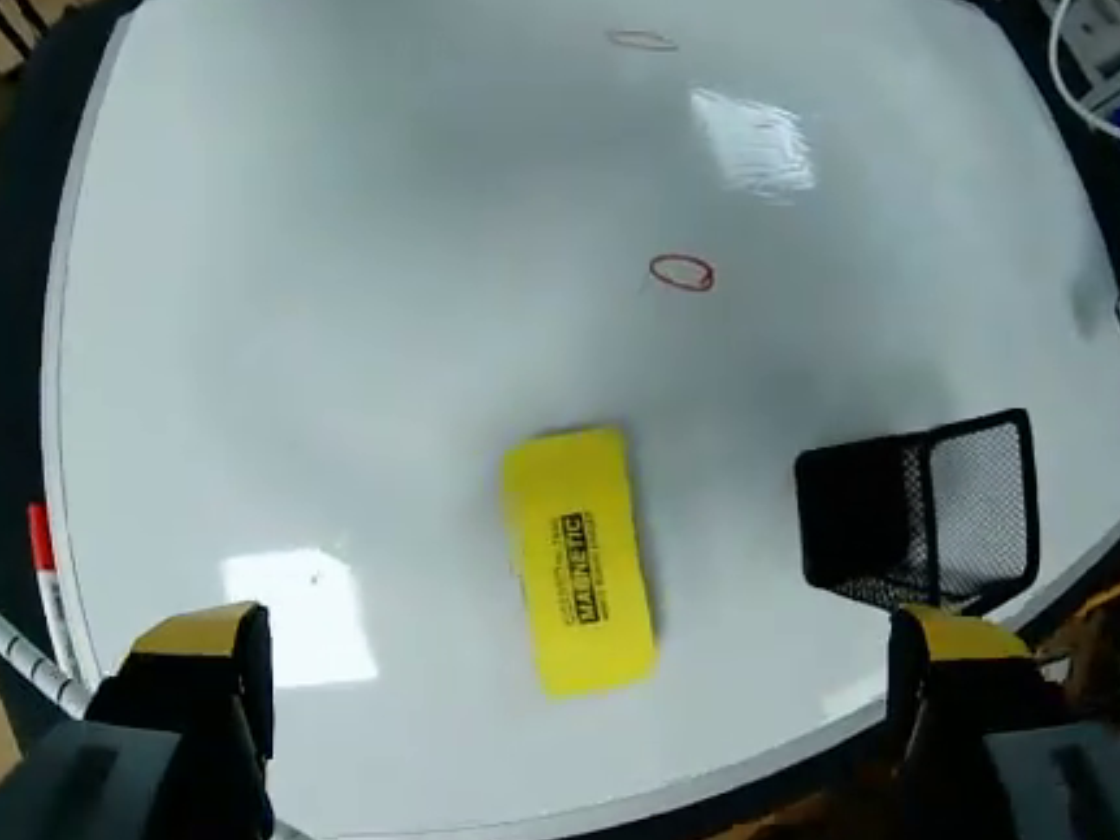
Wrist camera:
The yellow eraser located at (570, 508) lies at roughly 213 millimeters from the camera.
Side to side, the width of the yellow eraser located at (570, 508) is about 48 millimeters.
